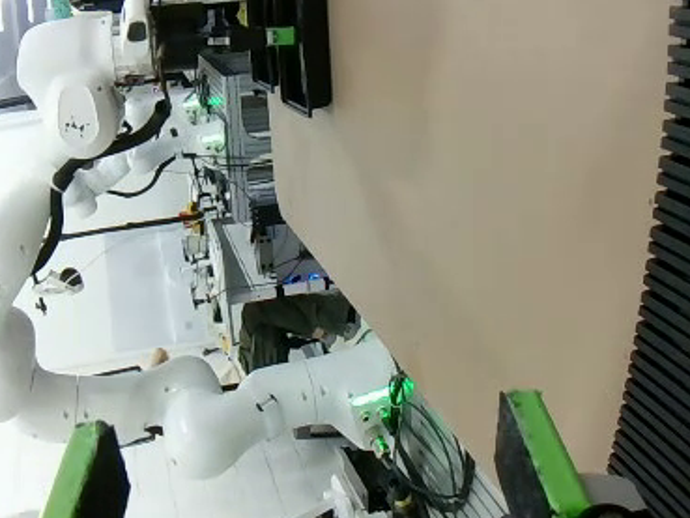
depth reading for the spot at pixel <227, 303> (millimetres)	2753
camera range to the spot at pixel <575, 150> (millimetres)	362
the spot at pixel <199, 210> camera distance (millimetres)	2978
